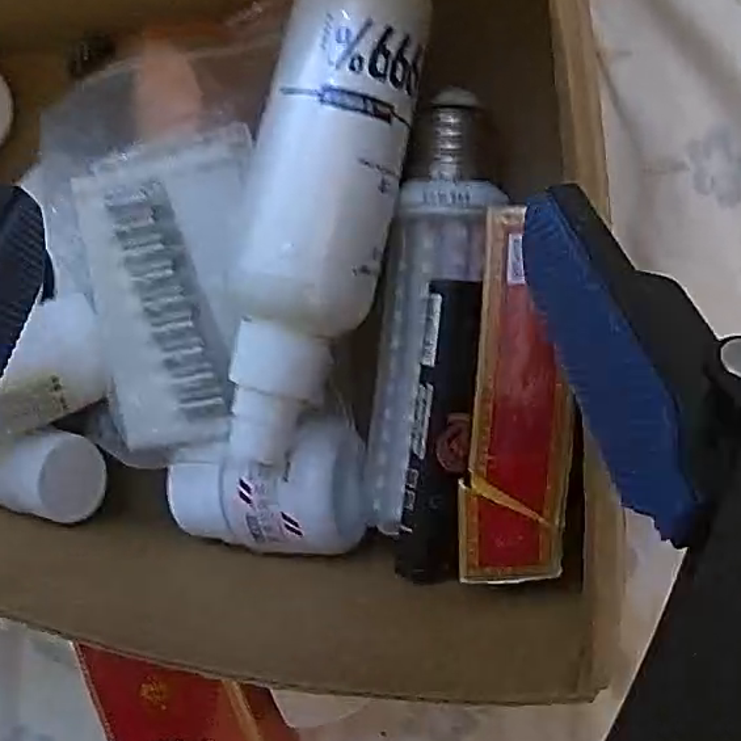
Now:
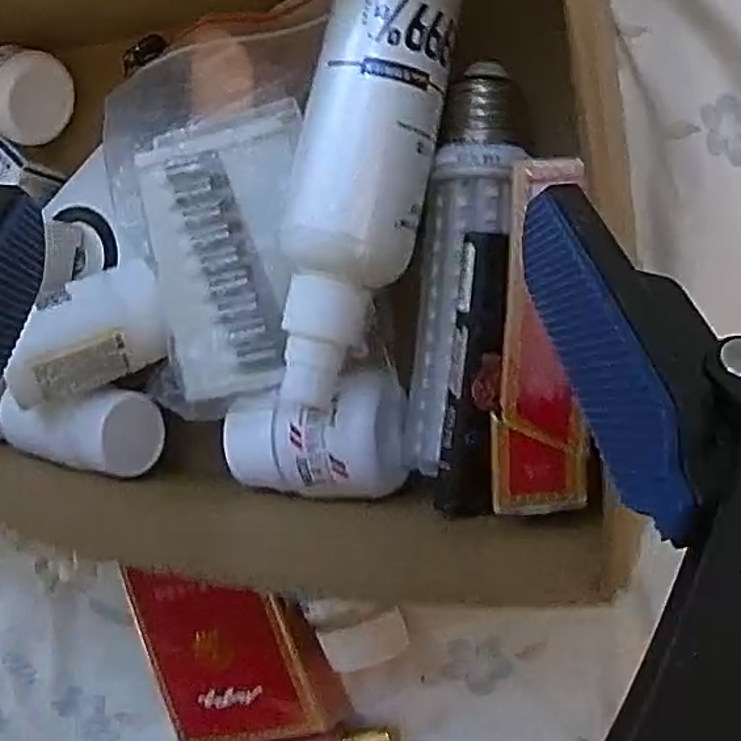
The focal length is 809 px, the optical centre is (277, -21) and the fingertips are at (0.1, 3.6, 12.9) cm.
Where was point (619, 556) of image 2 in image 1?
[602, 624]
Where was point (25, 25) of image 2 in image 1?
out of view
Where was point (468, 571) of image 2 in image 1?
[433, 650]
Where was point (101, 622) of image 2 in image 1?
[45, 663]
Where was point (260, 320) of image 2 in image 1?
[206, 365]
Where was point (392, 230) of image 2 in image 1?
[350, 276]
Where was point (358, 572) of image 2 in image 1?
[313, 644]
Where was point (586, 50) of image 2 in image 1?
[573, 70]
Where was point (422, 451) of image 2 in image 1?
[383, 509]
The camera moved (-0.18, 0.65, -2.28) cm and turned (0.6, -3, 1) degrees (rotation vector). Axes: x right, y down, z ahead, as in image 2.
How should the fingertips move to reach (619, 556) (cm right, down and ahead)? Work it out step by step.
Same point in image 1: (602, 624)
Lens distortion: too large to triangulate
Estimated depth ≈ 11.1 cm
Right of the camera ≈ 6.3 cm
Down from the camera ≈ 10.7 cm
From the fingertips = (right, down, depth) - fingertips = (6.3, 10.7, 11.1) - (0.1, 3.6, 12.9) = (6.2, 7.1, -1.8) cm
Between the fingers? no
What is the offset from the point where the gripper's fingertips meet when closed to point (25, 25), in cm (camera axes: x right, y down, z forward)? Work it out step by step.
Same point in image 1: out of view, so can't triangulate
Estimated depth ≈ 32.3 cm
Right of the camera ≈ -10.4 cm
Down from the camera ≈ 1.9 cm
From the fingertips = (right, down, depth) - fingertips = (-10.4, 1.9, 32.3) - (0.1, 3.6, 12.9) = (-10.5, -1.7, 19.4) cm
Between the fingers? no
